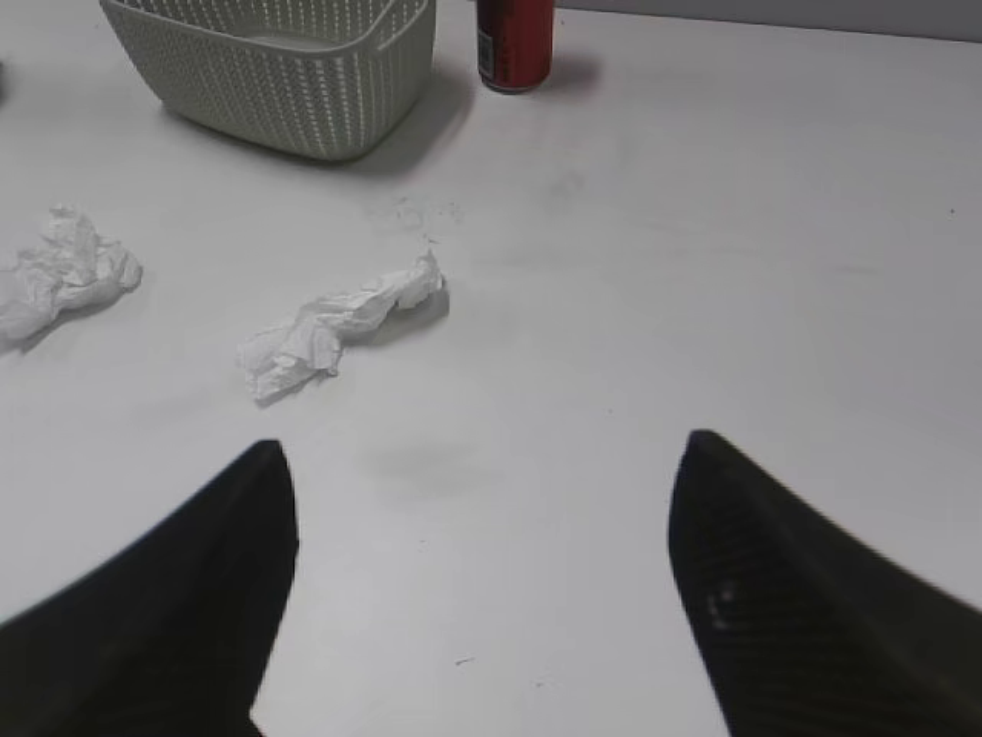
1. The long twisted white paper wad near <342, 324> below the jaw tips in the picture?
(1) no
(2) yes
(1) no
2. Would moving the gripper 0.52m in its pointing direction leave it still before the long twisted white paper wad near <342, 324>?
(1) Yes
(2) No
(2) No
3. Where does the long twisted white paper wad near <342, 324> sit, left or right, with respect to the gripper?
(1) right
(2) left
(2) left
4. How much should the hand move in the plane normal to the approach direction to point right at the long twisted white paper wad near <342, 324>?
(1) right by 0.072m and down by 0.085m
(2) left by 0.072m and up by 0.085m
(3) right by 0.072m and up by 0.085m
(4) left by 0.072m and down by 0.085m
(4) left by 0.072m and down by 0.085m
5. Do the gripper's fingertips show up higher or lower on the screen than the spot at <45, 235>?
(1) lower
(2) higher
(1) lower
